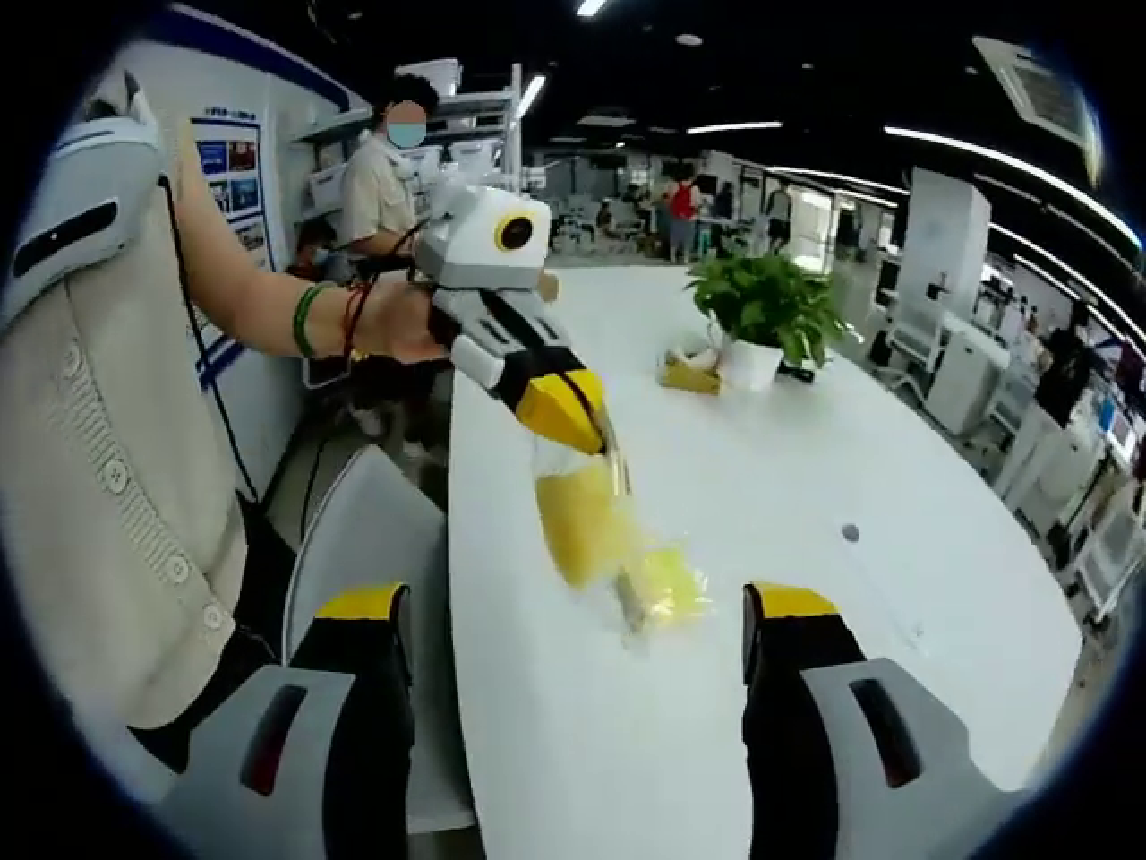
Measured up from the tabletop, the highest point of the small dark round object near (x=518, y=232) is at 40.1cm.
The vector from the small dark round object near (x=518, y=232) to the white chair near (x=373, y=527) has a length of 37.0cm.
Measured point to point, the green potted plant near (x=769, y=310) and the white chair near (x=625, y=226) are 562.3cm apart.
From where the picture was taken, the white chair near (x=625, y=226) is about 544.5cm away.
